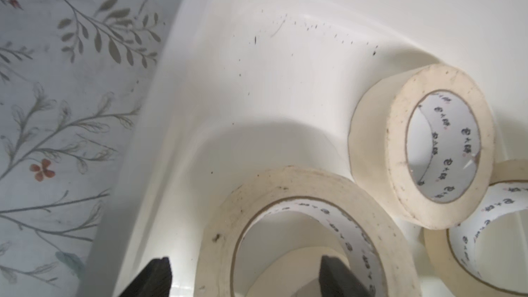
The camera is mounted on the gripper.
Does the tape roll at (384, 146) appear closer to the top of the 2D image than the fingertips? yes
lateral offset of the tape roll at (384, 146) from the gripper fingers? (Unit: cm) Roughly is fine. right: 10
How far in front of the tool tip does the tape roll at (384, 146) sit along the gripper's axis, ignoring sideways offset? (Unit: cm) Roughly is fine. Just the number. 8
